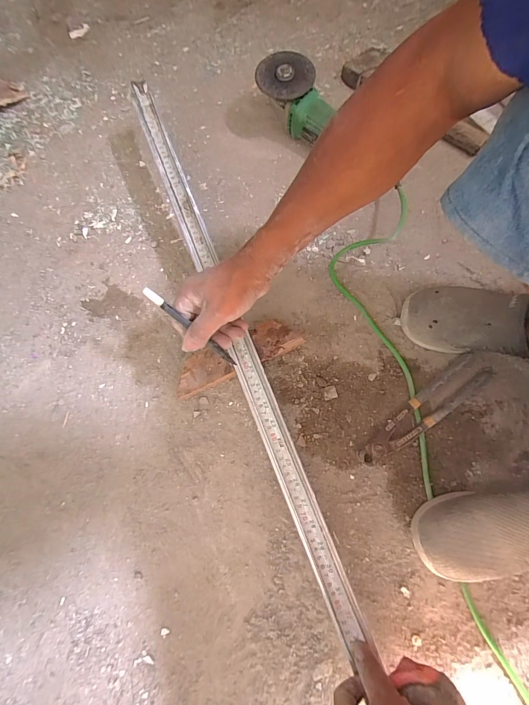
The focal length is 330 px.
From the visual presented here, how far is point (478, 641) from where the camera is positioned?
0.41 m

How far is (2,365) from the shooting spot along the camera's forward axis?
0.52 meters

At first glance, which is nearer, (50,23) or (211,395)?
(211,395)

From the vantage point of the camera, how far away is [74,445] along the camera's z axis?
483 millimetres

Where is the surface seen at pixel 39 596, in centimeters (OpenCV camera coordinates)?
(-29.0, 31.4, 42.6)

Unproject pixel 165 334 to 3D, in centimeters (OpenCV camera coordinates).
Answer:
(-15.4, -2.9, 51.6)

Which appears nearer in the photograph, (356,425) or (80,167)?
(356,425)

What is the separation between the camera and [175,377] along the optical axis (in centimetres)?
49.6

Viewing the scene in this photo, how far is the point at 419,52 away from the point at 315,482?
17.95 inches

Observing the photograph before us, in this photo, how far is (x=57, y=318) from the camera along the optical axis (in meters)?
0.53

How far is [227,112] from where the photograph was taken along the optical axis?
635 millimetres

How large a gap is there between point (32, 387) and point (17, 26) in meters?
0.81

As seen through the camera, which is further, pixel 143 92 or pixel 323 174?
pixel 143 92

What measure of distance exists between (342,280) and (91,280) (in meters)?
0.41

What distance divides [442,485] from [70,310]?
615 mm

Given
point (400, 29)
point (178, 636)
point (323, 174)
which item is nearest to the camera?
point (323, 174)

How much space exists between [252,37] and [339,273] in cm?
56.0

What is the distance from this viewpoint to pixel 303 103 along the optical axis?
0.55m

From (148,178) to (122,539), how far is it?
59.2cm

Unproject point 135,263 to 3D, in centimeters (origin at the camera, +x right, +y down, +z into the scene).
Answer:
(-21.7, -14.9, 55.6)

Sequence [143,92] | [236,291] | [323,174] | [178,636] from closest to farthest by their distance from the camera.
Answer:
[323,174] → [236,291] → [178,636] → [143,92]

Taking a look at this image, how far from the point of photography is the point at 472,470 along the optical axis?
1.488 ft

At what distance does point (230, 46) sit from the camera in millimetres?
682
